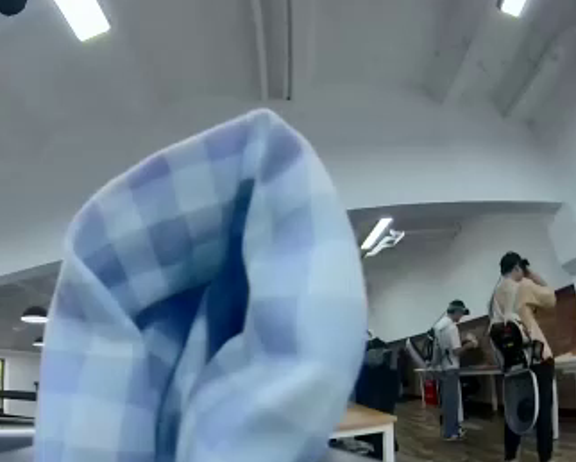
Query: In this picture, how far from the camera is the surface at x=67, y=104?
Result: About 1.86 m
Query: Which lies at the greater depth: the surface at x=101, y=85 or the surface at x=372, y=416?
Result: The surface at x=101, y=85
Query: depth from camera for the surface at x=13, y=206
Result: About 1.79 m
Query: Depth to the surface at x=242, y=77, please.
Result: About 2.30 m
